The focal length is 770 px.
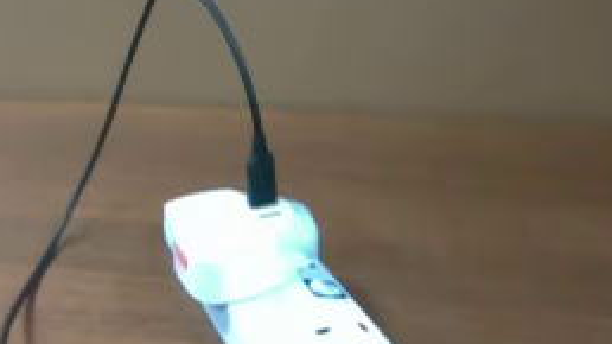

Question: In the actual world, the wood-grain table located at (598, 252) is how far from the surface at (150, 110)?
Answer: Around 13.7 inches, point to point.

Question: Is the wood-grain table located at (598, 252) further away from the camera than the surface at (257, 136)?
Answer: yep

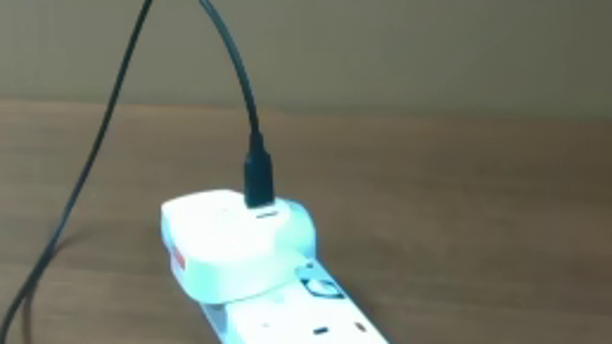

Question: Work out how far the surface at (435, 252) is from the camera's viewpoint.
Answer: The depth is 18.5 inches.

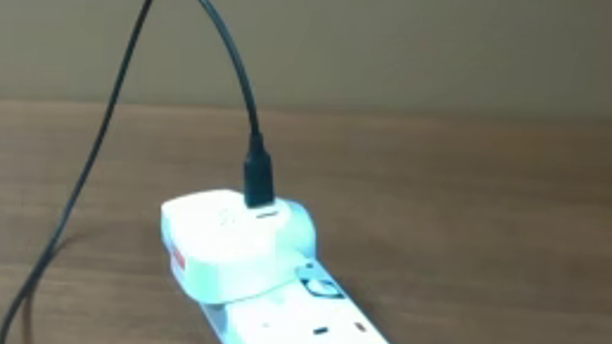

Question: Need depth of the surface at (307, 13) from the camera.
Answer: Estimated at 24.1 inches.

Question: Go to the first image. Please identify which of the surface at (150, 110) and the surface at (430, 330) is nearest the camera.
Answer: Should be the surface at (430, 330).

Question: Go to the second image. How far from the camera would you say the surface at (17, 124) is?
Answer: About 23.3 inches.

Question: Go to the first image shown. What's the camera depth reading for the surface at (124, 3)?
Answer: 23.8 inches.

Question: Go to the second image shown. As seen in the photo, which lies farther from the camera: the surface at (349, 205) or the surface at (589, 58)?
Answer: I think the surface at (589, 58).

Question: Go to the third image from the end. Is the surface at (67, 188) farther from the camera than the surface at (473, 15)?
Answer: nope

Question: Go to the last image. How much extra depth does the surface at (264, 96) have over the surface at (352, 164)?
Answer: The surface at (264, 96) is farther by 3.3 inches.

